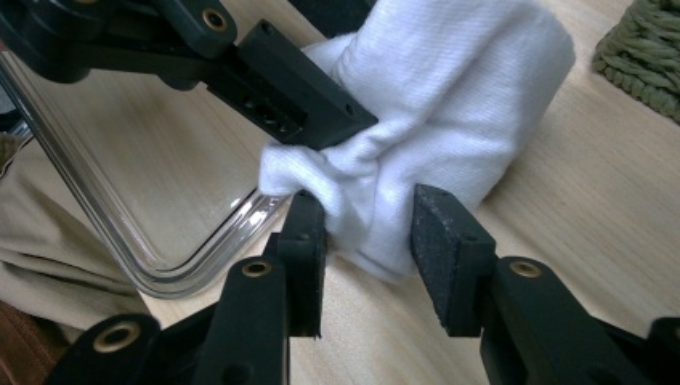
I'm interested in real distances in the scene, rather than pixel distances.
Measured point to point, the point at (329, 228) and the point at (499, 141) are 0.047 m apart.
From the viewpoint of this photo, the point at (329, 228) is 0.087 m away.
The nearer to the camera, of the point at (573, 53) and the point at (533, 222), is the point at (573, 53).
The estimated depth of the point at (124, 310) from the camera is 0.185 m.
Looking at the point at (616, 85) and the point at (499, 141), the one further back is the point at (616, 85).
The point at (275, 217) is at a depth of 0.142 m.
